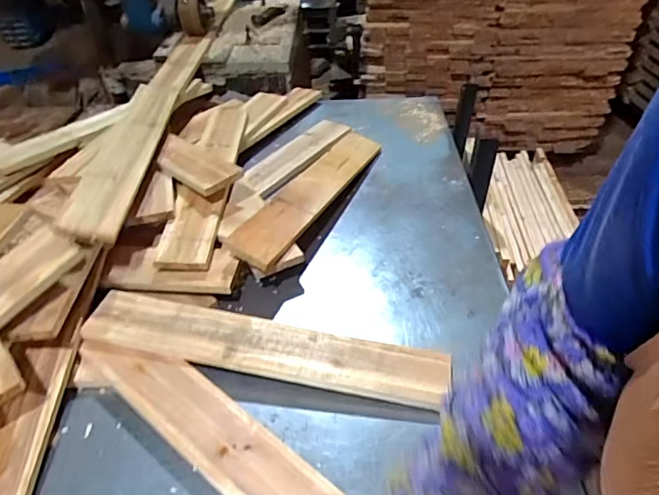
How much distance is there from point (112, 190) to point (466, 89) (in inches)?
30.17

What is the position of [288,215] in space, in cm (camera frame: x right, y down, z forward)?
(-6.7, -5.2, 78.7)

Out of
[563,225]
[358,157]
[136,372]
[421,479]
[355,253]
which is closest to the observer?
[421,479]

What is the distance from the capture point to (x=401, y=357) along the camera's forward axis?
622mm

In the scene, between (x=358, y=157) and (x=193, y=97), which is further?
(x=193, y=97)

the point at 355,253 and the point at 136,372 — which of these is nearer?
the point at 136,372

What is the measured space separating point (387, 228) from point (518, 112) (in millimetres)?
1333

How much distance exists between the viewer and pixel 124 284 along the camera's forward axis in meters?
0.707

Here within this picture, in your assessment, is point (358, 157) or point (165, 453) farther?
point (358, 157)

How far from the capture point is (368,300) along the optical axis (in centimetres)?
72.3

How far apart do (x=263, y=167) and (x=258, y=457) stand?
0.608 meters

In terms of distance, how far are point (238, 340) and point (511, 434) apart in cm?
37.4

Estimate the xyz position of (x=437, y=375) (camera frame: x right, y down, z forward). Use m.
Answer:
(0.136, 0.160, 0.602)

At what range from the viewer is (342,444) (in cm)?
55.8

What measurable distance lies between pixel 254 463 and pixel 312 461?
0.223 feet

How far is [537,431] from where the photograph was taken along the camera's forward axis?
35.2 centimetres

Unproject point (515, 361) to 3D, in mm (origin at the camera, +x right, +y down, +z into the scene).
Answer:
(137, 84, 353)

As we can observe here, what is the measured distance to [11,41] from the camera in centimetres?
129.4

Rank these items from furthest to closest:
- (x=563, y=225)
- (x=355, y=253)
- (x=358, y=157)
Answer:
(x=563, y=225), (x=358, y=157), (x=355, y=253)

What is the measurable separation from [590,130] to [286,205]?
1639mm

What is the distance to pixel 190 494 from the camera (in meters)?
0.517

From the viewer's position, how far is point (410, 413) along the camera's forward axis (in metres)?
0.584

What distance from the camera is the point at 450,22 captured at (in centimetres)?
174.9
